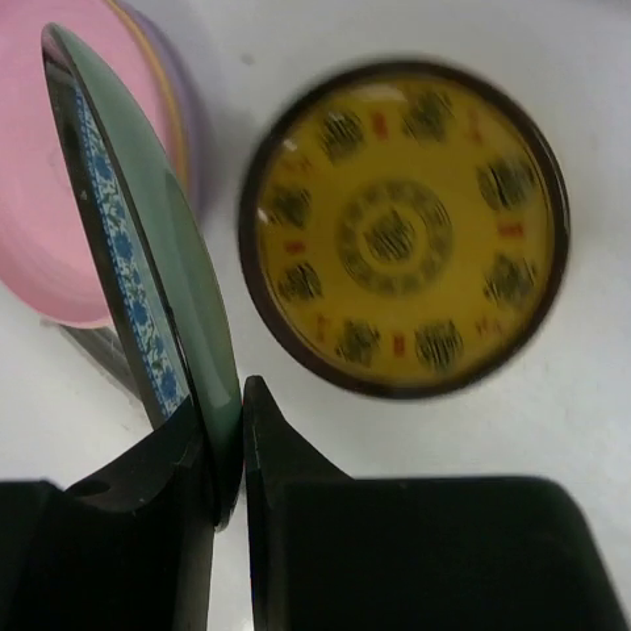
check: width of the yellow plate @ column 402, row 230 < 30 centimeters?
Answer:
yes
Give me the range from the camera to the yellow plate @ column 402, row 230. Report lengths in centimetres.
Answer:
approx. 22 centimeters
